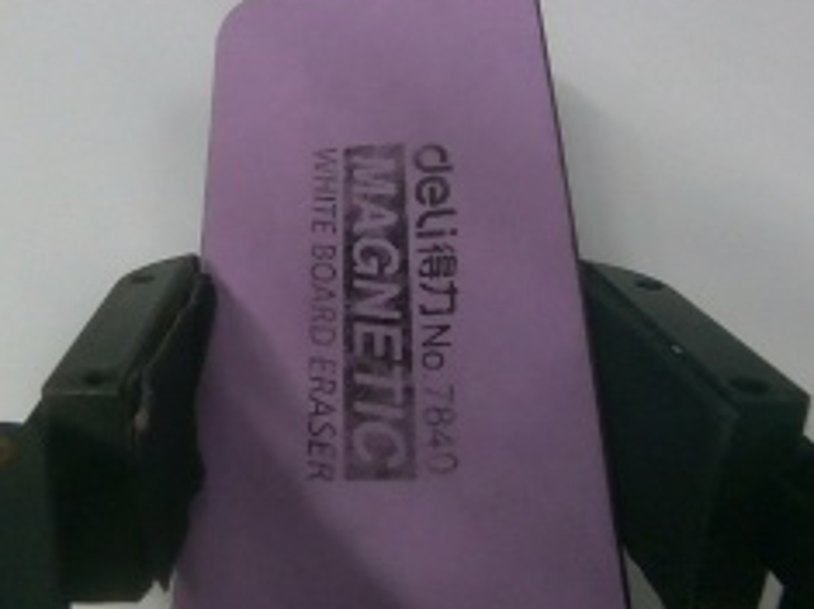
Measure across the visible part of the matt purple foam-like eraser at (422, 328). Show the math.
Physical span ≈ 4.2 cm
Edge pixels: (213, 328), (583, 328)
Span in the image = 583 − 213 = 370 px
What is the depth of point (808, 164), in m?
0.132
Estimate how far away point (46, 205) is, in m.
0.149
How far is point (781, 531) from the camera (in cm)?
6.7
